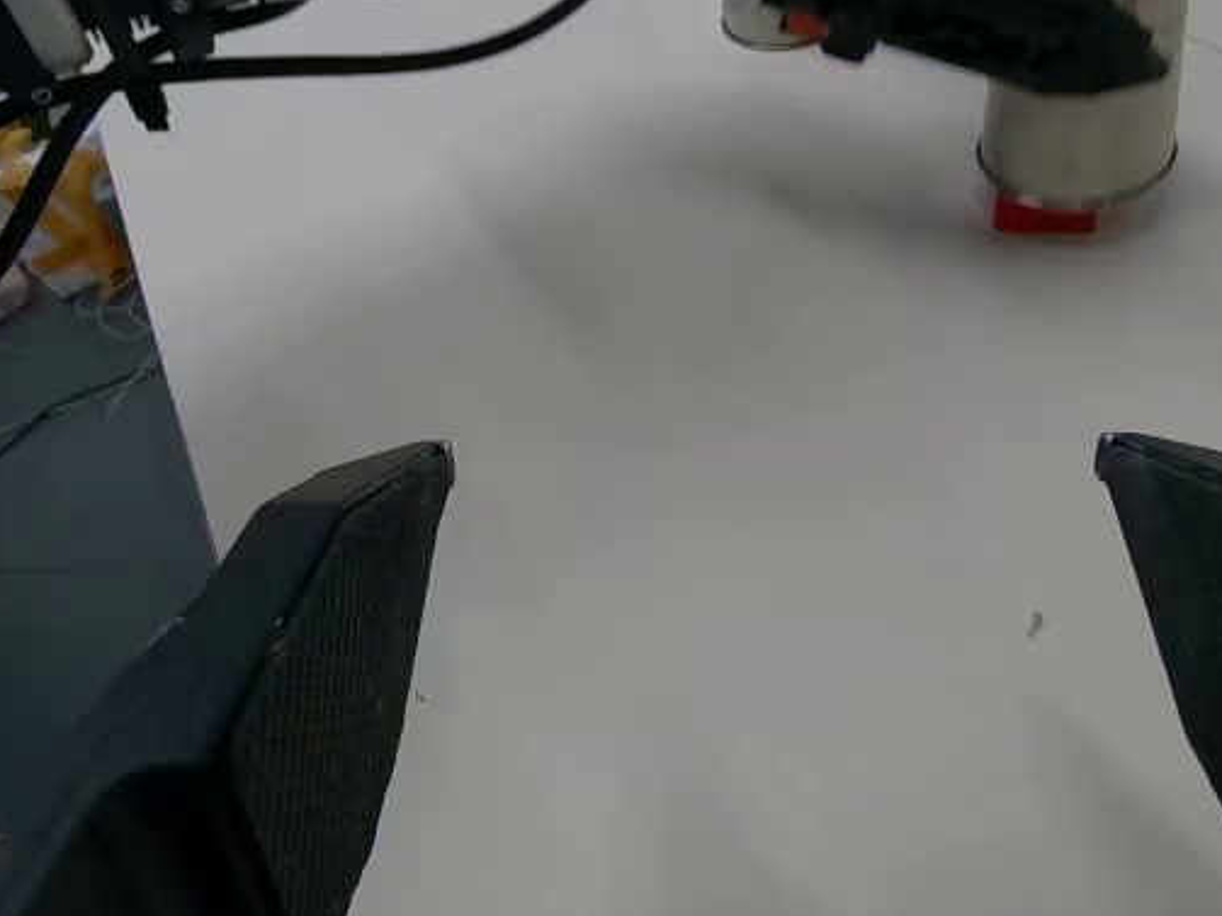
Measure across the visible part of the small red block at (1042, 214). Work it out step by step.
Physical size ~ 3.0 cm
Endpoints: (995, 211), (1097, 219)
Size in the image = sqrt((1097 - 995)**2 + (219 - 211)**2) = 102 px
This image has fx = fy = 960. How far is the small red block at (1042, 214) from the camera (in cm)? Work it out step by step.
Distance from the camera = focal length * physical size / size in the image = 960 * 3.0 / 102 = 28.2 cm
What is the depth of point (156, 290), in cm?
35.3
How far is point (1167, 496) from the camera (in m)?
0.09
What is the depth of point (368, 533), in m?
0.08
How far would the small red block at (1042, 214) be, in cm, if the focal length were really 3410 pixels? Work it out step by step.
Distance from the camera = focal length * physical size / size in the image = 3410 * 3.0 / 102 = 100.3 cm
